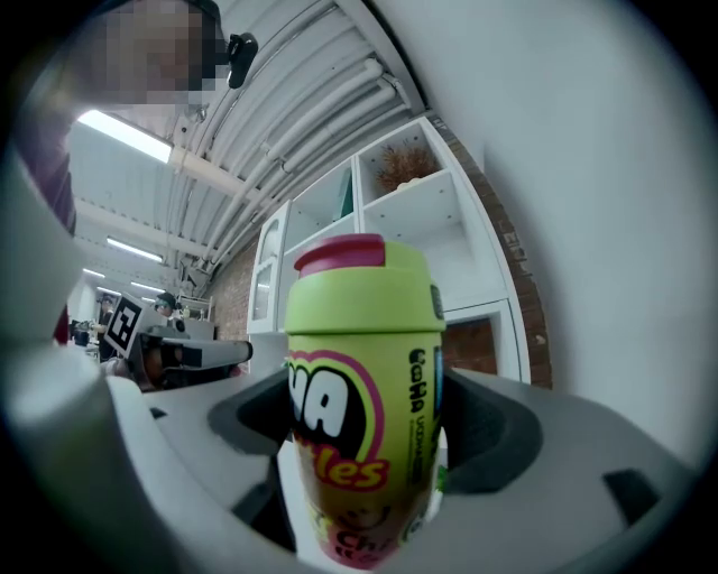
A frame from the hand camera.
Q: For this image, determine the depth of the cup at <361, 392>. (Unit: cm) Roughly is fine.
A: Close to 6 centimetres.
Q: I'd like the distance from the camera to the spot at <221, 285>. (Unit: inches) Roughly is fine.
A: 99 inches from the camera.
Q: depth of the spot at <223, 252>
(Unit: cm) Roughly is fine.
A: It's 218 centimetres away.
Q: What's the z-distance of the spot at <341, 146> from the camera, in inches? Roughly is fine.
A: About 41 inches.
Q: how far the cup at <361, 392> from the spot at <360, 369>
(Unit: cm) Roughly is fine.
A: approx 1 centimetre
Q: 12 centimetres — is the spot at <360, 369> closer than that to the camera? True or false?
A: true
